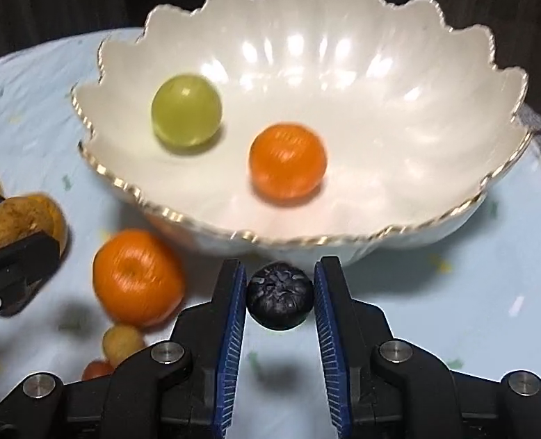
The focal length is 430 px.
Q1. i need the depth for the dark blueberry located at (279, 296)
Use inches. Reply in plain English.
A1. The dark blueberry located at (279, 296) sits 4.8 in from the camera.

Q2. Please tell me the depth of the small tan fruit located at (124, 340) as seen from the camera. Use inches. Reply in plain English.
A2. From the viewpoint of this photo, the small tan fruit located at (124, 340) is 7.3 in away.

Q3. Need the closer of point (475, 104) and point (268, 420) to the camera. Reply in plain English.
A3. Of point (475, 104) and point (268, 420), the shallower in depth is point (268, 420).

Q4. Give an estimate of the distance between the small tan fruit located at (124, 340) and point (268, 420). Use inches. Reply in plain English.
A4. The small tan fruit located at (124, 340) and point (268, 420) sit about 2.9 in from each other.

Q5. Checking: how far is point (356, 212) from my camera right now in inches? Reply in plain English.
A5. The camera is separated from point (356, 212) by 9.5 in.

Q6. Compute the depth of point (423, 121) in camera coordinates. Use inches. Reply in plain English.
A6. Looking through the camera, point (423, 121) is about 11.3 in away.

Q7. For point (28, 10) and point (494, 392), whose distance to the camera is larger? Reply in plain English.
A7. Of point (28, 10) and point (494, 392), the one farther from the camera is point (28, 10).

